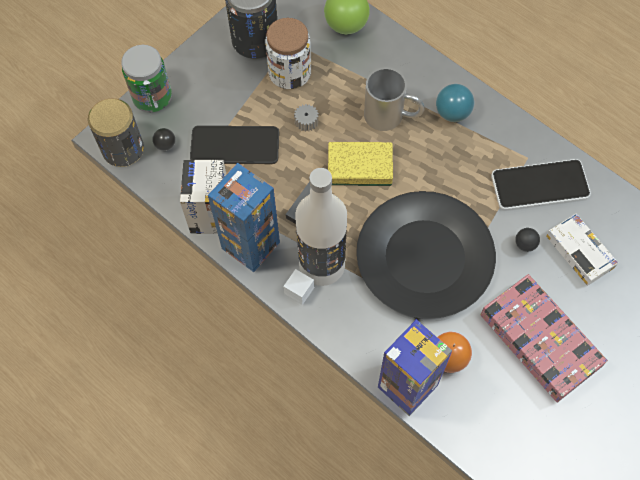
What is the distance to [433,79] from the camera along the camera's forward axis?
164.5cm

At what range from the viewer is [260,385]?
2049 millimetres

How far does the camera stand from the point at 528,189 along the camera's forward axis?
60.65 inches

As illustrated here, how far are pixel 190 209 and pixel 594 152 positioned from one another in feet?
4.118

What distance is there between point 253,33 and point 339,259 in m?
0.459

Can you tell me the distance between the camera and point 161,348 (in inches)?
82.18

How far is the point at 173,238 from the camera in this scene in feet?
7.228

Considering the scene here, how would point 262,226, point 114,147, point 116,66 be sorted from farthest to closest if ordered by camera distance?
point 116,66
point 114,147
point 262,226

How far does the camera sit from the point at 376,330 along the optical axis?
1.447 meters

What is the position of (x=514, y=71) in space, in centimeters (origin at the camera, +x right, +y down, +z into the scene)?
(51.5, -44.6, 239.7)

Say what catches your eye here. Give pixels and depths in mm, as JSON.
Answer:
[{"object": "sponge", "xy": [360, 163], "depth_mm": 1541}, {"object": "jar", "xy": [288, 53], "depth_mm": 1540}]

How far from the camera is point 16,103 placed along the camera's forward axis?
236.8cm

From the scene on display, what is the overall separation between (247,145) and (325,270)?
0.299 metres

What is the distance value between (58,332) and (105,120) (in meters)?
0.787

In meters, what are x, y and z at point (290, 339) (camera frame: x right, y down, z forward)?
(-0.068, 0.230, 2.094)

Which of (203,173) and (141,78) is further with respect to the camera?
(141,78)

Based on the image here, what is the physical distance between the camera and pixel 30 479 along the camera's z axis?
196.7cm

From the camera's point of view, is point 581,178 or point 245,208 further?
point 581,178
